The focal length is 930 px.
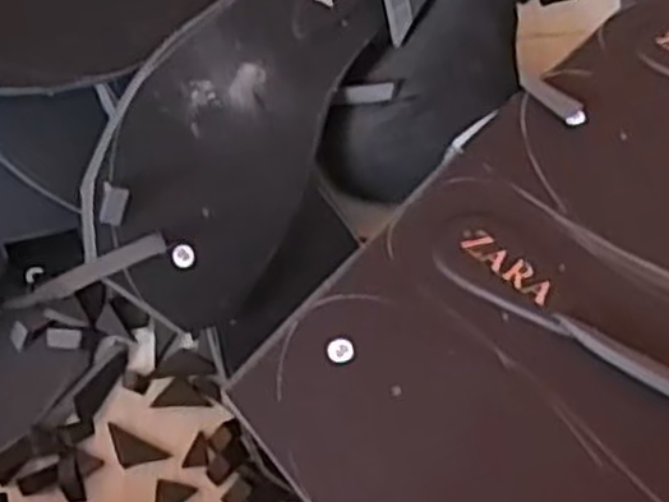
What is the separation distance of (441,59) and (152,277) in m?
0.193

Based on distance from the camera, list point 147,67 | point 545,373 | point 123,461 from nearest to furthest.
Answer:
point 545,373
point 147,67
point 123,461

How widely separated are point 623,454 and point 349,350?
11.2 cm

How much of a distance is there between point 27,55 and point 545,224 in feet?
0.808

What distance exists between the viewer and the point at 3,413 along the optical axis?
0.477m

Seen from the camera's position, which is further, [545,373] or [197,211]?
[197,211]

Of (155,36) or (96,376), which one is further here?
(96,376)

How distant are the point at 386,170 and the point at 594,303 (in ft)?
0.452

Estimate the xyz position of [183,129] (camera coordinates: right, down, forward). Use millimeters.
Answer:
(-71, -57, 435)

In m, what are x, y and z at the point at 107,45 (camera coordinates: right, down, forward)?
(-0.107, -0.097, 0.429)

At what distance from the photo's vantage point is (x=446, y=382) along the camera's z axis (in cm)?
38.4

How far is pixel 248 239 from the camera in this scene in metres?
0.450

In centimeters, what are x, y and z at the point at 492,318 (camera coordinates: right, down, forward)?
(6.6, 2.8, 39.9)

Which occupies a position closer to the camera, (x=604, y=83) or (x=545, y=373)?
(x=545, y=373)

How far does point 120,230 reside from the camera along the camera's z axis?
413 millimetres

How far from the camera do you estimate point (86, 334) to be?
478mm

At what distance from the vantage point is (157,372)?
49.1cm

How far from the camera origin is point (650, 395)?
0.371m

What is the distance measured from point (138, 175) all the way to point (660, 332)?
0.765ft

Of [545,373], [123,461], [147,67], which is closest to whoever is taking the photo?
[545,373]

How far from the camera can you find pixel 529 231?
426mm

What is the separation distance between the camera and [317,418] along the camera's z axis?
0.375 metres

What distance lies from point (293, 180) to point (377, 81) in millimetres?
74
